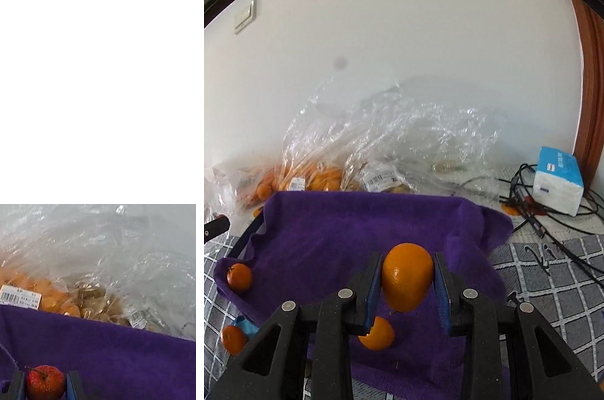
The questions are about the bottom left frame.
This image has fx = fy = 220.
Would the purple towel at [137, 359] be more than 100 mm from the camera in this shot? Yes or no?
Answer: yes
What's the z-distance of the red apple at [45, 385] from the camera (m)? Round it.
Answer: 0.11 m
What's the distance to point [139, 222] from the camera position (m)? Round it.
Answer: 0.37 m
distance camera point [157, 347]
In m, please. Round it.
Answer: 0.30 m
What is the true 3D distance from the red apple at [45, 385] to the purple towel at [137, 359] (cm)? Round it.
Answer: 20 cm
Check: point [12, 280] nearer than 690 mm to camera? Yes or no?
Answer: yes
